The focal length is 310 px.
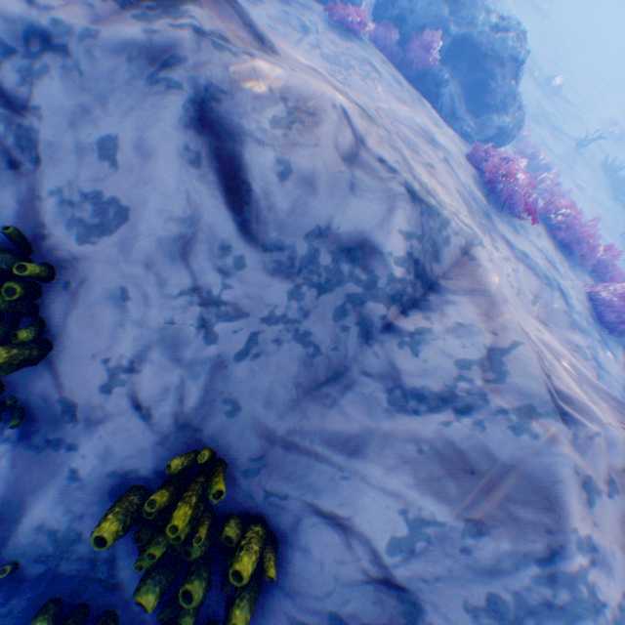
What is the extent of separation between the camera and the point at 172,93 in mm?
2412

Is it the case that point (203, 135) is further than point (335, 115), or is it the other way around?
point (335, 115)

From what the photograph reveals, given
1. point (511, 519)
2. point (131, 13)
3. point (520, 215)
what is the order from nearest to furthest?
point (511, 519) < point (131, 13) < point (520, 215)

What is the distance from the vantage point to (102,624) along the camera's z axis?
2402mm

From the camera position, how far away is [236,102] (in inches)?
101

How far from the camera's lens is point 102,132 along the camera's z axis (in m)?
2.43

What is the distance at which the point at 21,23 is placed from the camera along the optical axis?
7.54ft

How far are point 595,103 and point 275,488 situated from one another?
3247 cm

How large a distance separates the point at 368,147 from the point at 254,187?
4.05 feet

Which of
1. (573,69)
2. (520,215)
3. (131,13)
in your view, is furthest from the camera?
(573,69)

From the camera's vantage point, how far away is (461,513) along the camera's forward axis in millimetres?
2451

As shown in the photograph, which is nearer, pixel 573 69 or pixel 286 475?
pixel 286 475

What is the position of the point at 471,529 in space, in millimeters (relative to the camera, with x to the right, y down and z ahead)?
(1223, 1674, 2408)

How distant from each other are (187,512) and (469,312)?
9.39 ft

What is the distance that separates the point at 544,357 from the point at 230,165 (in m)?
3.43

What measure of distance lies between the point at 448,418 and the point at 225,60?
345 centimetres

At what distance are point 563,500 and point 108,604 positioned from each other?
3.78 metres

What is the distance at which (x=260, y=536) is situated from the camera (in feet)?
8.07

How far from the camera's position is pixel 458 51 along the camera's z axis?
9250mm

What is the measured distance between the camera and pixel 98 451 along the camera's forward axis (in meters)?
2.71

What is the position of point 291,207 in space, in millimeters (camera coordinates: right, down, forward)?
(-177, -884, 2633)

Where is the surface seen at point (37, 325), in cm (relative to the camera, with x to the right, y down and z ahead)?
(-224, 11, 254)
